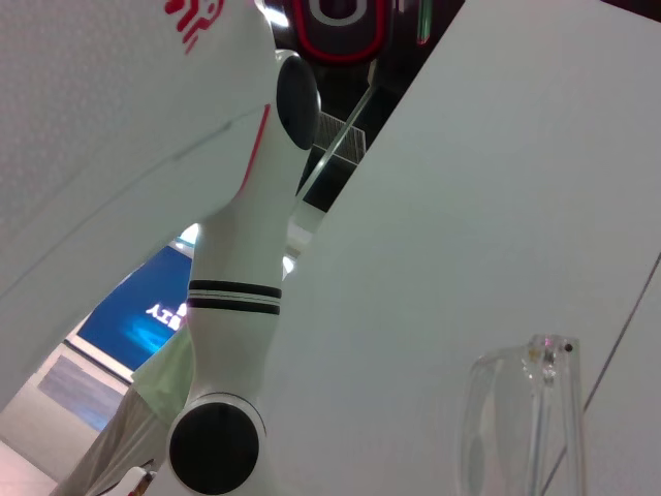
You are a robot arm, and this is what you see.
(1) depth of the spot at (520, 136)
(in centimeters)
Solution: 69.7 centimeters
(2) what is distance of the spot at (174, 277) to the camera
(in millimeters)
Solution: 3628 millimeters
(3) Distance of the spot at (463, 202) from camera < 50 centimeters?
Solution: no
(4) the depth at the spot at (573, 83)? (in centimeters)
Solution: 71.5 centimeters
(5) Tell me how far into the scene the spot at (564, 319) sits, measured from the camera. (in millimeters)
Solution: 632 millimeters
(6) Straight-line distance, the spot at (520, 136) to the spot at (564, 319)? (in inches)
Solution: 8.2 inches
